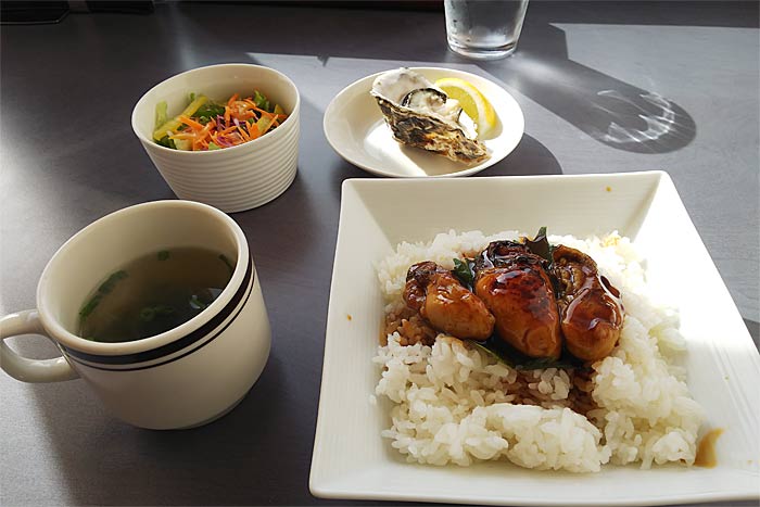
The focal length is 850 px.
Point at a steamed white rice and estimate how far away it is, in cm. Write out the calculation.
Location: (549, 426)
Endpoints: (374, 360), (699, 406)
Apparent size = sqrt((699 - 374)**2 + (406 - 360)**2) = 328 px
True size ~ 16.5 cm
Distance = focal length * true size / apparent size = 850 * 16.5 / 328 = 42.8 cm
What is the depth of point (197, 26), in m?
0.834
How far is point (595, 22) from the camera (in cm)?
78.5
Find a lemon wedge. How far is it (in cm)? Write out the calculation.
Location: (470, 102)
Endpoints: (445, 77), (493, 127)
Apparent size = sqrt((493 - 445)**2 + (127 - 77)**2) = 69 px
True size ~ 5.1 cm
Distance = focal length * true size / apparent size = 850 * 5.1 / 69 = 62.8 cm
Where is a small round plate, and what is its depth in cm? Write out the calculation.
Location: (404, 161)
Endpoints: (326, 132), (523, 128)
Apparent size = sqrt((523 - 326)**2 + (132 - 128)**2) = 197 px
True size ~ 14.4 cm
Distance = focal length * true size / apparent size = 850 * 14.4 / 197 = 62.1 cm
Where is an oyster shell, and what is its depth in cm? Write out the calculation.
Location: (427, 116)
Endpoints: (376, 78), (483, 159)
Apparent size = sqrt((483 - 376)**2 + (159 - 78)**2) = 134 px
True size ~ 9.5 cm
Distance = focal length * true size / apparent size = 850 * 9.5 / 134 = 60.3 cm
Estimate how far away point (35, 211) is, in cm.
60.8
